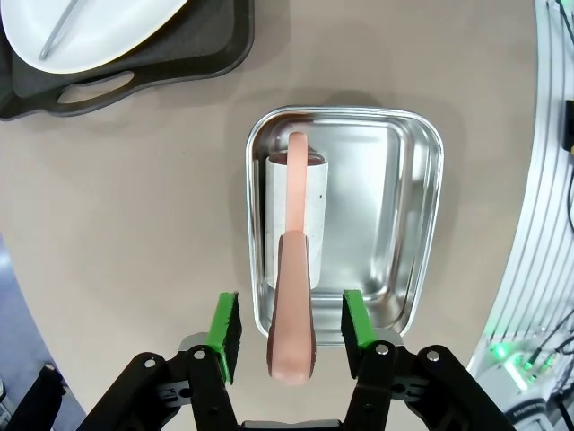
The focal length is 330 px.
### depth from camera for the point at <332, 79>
22.7 centimetres

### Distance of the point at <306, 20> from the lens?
21.1 centimetres

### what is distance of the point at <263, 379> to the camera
35.0 centimetres

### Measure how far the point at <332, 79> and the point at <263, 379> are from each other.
32.2 centimetres

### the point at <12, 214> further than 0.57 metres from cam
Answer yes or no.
No

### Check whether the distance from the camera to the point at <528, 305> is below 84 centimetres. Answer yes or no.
Yes

